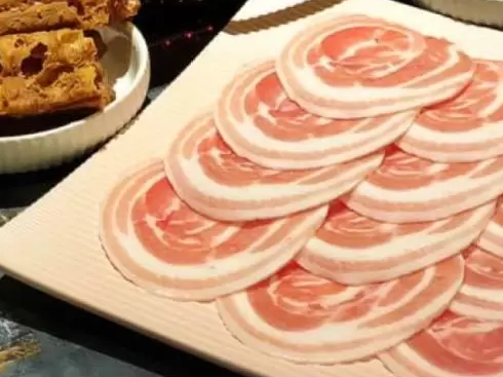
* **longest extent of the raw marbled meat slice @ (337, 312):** 4 inches
